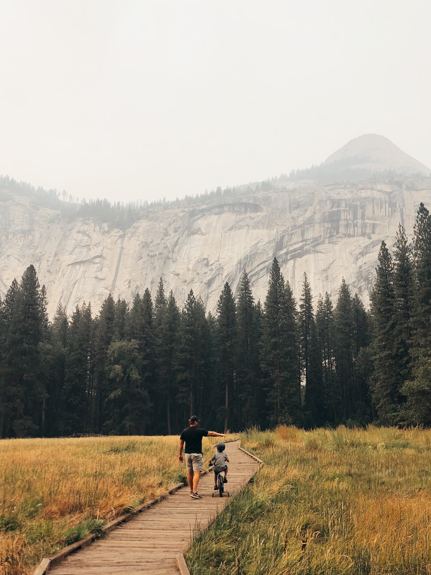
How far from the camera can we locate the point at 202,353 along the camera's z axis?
6311 cm

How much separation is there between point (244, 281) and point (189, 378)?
67.5 feet

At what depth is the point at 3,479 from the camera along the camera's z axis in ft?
36.3

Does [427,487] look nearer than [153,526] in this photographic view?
No

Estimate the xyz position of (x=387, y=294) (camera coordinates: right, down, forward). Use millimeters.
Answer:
(22267, 1018, 49080)

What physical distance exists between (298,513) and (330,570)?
2.61 m

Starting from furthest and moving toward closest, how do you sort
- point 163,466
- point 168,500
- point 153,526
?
point 163,466 → point 168,500 → point 153,526

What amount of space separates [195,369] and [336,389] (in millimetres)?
24131

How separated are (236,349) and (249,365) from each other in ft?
11.3

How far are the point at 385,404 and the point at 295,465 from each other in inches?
1447

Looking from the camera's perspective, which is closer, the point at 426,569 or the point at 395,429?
the point at 426,569

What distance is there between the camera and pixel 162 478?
1190cm

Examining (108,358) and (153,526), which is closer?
(153,526)

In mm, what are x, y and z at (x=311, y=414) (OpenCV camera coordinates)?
(15855, 21044, 62248)

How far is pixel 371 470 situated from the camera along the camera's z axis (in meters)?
13.0

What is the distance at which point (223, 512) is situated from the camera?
7.53 m

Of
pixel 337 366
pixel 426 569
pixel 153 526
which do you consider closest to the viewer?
pixel 426 569

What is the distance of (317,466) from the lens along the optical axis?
44.9 feet

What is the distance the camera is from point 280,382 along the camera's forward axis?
54581 mm

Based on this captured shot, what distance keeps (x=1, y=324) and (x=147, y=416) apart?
25314 mm

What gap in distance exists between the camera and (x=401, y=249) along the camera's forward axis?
49283 mm

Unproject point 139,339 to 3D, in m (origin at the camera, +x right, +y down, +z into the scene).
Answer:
(-12.11, 8.46, 61.45)

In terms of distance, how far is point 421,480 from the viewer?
1128 centimetres
